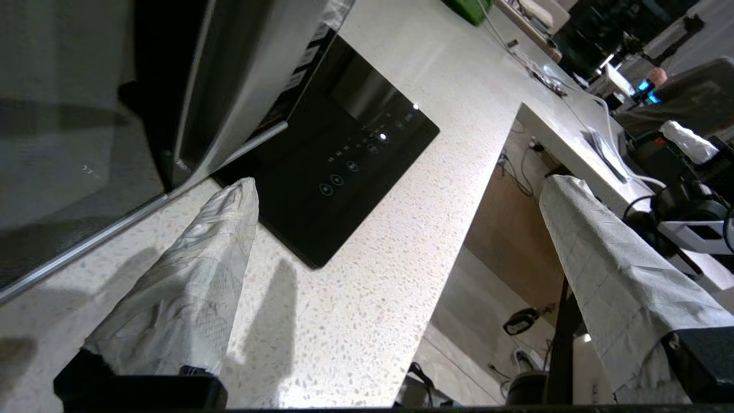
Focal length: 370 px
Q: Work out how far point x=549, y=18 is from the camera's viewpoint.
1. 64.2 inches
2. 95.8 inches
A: 2.
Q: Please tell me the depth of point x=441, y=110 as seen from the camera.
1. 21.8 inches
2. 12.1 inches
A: 1.
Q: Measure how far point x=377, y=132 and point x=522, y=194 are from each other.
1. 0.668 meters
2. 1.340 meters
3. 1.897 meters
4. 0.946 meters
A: 3.
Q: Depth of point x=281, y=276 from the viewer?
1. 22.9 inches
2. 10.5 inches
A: 2.
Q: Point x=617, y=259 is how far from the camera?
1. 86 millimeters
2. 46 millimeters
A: 1.
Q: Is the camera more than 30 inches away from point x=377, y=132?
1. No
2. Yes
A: 1.
